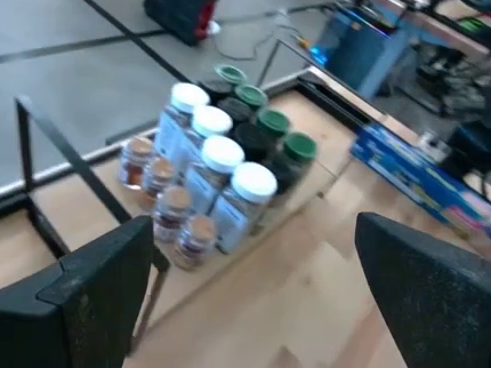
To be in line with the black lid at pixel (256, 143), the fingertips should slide 1.3 inches to the right.
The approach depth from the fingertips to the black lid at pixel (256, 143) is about 12.0 inches.
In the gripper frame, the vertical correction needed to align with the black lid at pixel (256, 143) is 2.5 inches down.
